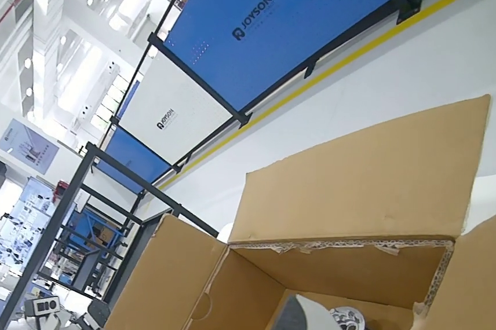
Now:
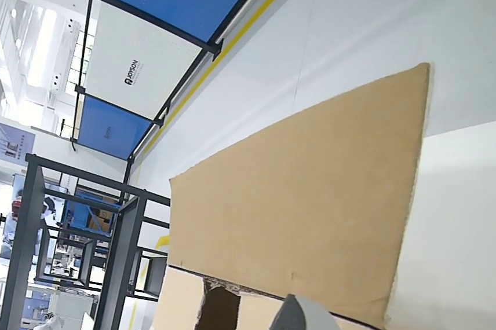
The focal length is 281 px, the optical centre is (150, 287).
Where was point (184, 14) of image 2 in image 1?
[222, 83]
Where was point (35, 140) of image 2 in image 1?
[57, 153]
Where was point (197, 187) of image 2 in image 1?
[283, 181]
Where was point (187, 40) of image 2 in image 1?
[222, 105]
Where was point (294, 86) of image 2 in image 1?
hidden
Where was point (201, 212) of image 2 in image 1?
[286, 198]
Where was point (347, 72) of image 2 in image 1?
hidden
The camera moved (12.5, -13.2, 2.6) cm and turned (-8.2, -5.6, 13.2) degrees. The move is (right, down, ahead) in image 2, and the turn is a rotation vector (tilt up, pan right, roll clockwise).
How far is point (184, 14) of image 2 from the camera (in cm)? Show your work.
Same point in image 1: (222, 83)
Lens distortion: too large to triangulate
Depth ≈ 205.4 cm
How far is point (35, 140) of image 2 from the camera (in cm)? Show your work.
Same point in image 1: (57, 153)
Lens distortion: too large to triangulate
Depth ≈ 326.5 cm
